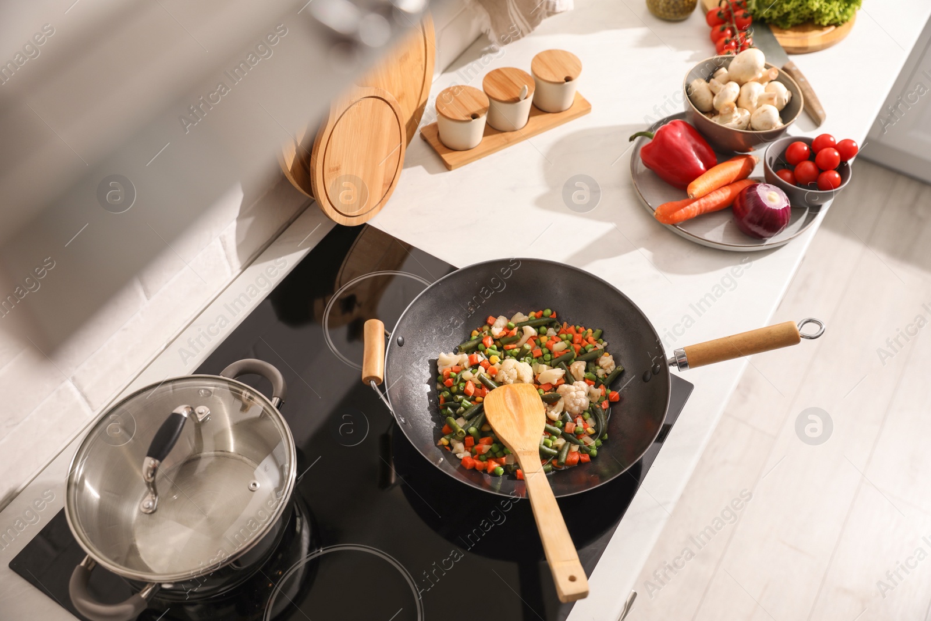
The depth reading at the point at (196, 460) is 0.943 m.
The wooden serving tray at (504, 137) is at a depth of 1.343 m.
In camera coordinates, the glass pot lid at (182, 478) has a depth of 0.936 m.
